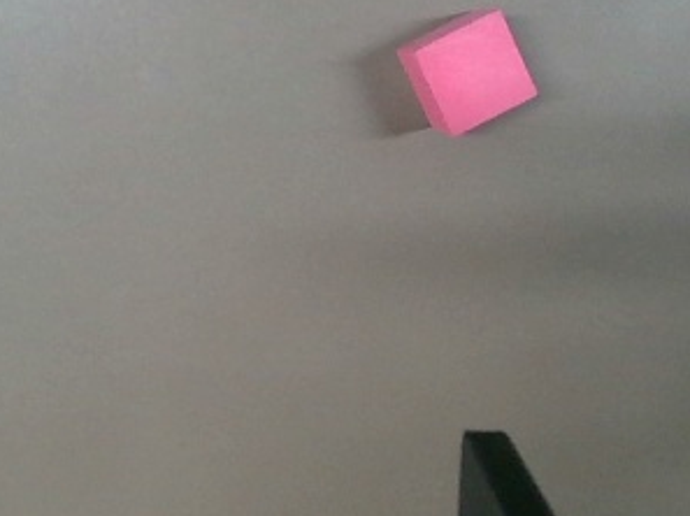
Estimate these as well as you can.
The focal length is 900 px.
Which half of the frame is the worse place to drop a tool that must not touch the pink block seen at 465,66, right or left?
right
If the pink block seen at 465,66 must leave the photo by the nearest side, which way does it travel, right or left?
right
